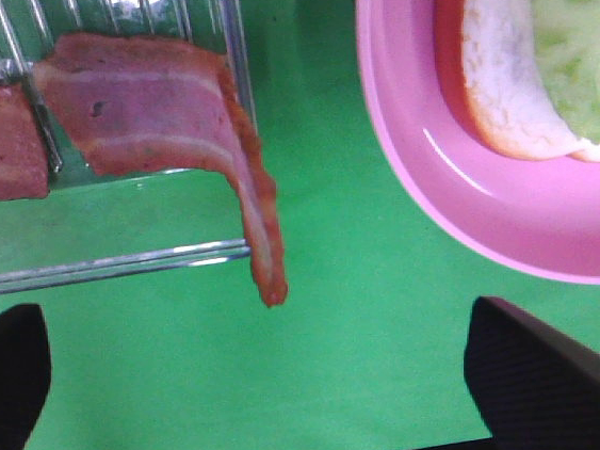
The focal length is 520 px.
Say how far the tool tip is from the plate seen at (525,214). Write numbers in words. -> thirteen centimetres
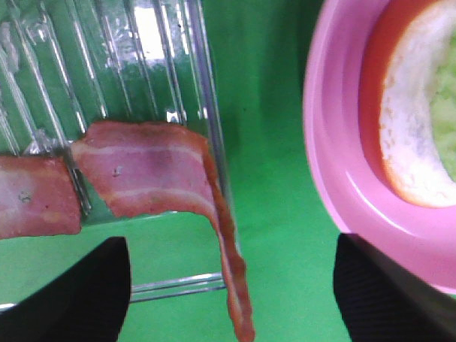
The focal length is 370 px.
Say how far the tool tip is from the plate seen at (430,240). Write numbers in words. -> twelve centimetres
